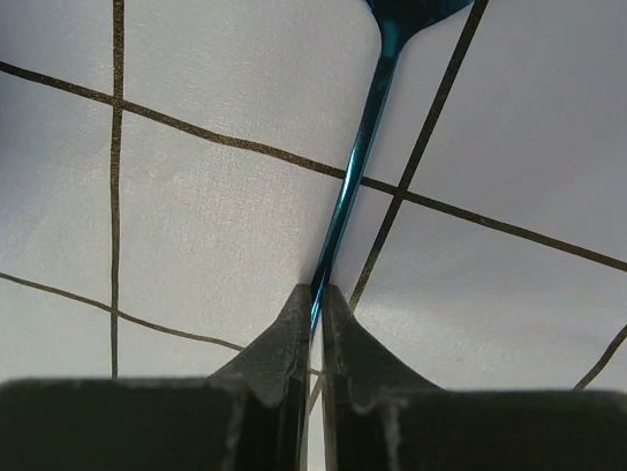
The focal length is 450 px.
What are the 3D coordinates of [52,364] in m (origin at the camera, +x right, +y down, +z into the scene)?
(-0.113, 0.056, 0.195)

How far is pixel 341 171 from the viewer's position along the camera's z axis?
4.93 inches

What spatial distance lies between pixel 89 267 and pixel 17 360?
3.00 inches

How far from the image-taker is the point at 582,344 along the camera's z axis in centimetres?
14.4

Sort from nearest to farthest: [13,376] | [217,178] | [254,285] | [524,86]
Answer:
1. [524,86]
2. [217,178]
3. [254,285]
4. [13,376]

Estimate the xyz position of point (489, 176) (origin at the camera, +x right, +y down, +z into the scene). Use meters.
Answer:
(0.047, -0.016, 0.119)

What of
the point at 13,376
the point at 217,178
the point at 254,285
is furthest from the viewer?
the point at 13,376

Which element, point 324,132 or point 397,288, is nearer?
point 324,132

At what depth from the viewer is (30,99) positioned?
0.13 metres

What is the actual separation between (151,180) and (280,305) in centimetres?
5.8

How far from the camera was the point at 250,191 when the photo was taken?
133 mm

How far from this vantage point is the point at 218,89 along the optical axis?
118mm

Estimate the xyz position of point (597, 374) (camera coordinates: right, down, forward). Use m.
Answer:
(0.097, 0.047, 0.149)

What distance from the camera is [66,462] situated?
0.100ft

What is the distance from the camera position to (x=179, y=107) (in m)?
0.12

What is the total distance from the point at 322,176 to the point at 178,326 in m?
0.09

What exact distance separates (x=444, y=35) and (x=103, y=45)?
8.6cm

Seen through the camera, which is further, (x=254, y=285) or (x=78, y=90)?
(x=254, y=285)

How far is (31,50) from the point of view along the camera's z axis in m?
0.12

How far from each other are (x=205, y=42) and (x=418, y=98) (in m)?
0.06

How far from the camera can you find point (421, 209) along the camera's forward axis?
127 mm

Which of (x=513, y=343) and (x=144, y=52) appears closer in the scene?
(x=144, y=52)

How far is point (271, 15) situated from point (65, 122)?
0.07m
